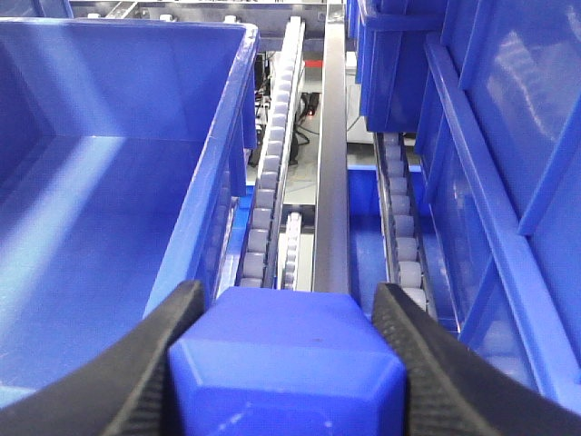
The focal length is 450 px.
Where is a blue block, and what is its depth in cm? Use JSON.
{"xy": [275, 362], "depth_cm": 7.8}
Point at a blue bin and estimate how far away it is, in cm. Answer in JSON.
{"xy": [128, 117], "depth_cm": 64.7}
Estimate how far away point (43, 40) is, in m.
0.577
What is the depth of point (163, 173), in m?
0.611
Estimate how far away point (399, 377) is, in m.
0.081
